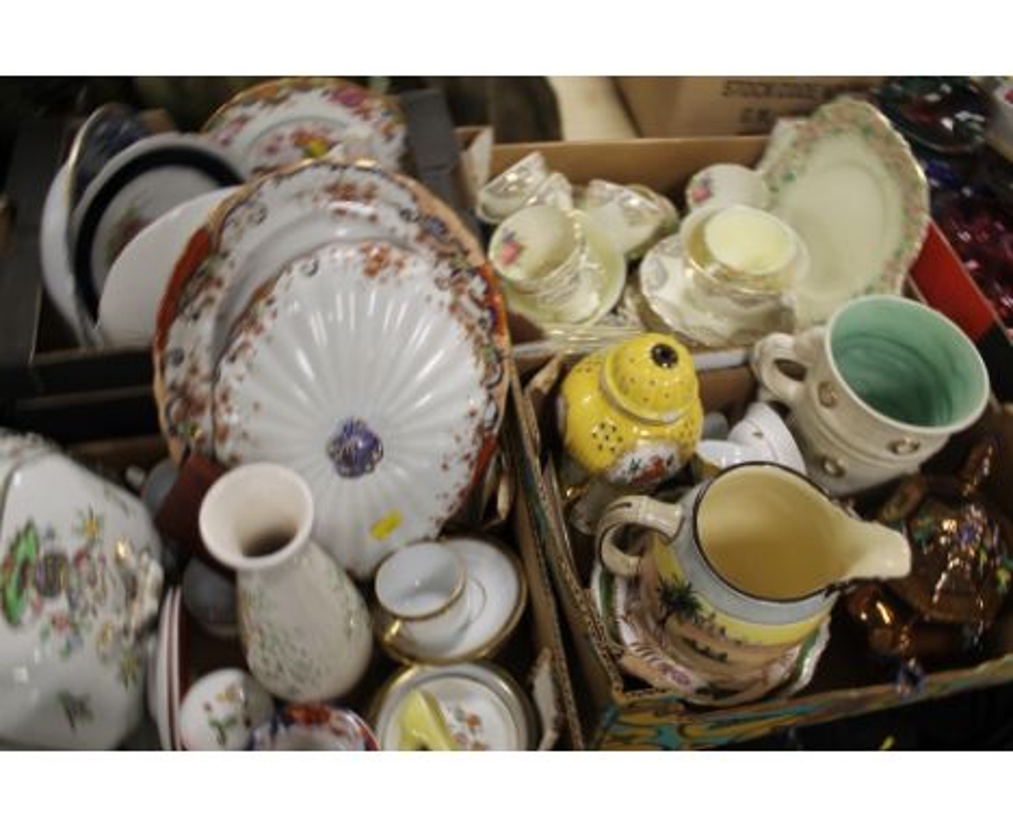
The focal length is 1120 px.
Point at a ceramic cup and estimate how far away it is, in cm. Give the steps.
Position in the image: (875, 390)
Opposite edges: (767, 392), (983, 366)
Size in the image = √((983 - 767)² + (392 - 366)²) = 218 px
Real size ≈ 16.5 cm
Distance = focal length × real size / size in the image = 1120 × 16.5 / 218 = 84.8 cm
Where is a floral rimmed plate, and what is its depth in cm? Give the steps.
Position in the image: (297, 234)
Opposite edges: (159, 321), (466, 234)
Size in the image = √((466 - 159)² + (321 - 234)²) = 319 px
Real size ≈ 22.5 cm
Distance = focal length × real size / size in the image = 1120 × 22.5 / 319 = 79.0 cm
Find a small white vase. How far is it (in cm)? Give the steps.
Position in the image: (286, 585)
Opposite edges: (237, 468), (334, 696)
Size in the image = √((334 - 237)² + (696 - 468)²) = 248 px
Real size ≈ 15.4 cm
Distance = focal length × real size / size in the image = 1120 × 15.4 / 248 = 69.5 cm
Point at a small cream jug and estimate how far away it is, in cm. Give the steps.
Position in the image: (750, 555)
Opposite edges: (598, 553), (910, 557)
Size in the image = √((910 - 598)² + (557 - 553)²) = 312 px
Real size ≈ 20.2 cm
Distance = focal length × real size / size in the image = 1120 × 20.2 / 312 = 72.5 cm
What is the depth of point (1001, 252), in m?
1.000
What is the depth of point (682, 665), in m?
0.744
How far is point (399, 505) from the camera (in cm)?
81.1
